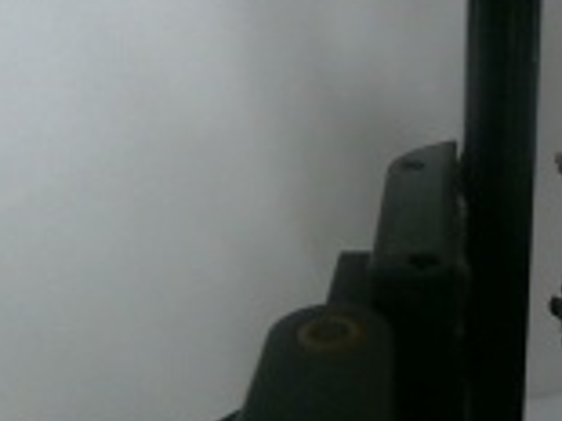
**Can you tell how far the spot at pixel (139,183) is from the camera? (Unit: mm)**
Its depth is about 151 millimetres.

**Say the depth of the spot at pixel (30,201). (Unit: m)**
0.150 metres from the camera.

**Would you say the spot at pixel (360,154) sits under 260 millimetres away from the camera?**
yep

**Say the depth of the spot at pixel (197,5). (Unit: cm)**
Roughly 14.3 centimetres.

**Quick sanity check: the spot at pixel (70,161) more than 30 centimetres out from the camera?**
nope

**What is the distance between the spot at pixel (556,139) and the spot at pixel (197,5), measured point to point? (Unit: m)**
approx 0.076 metres

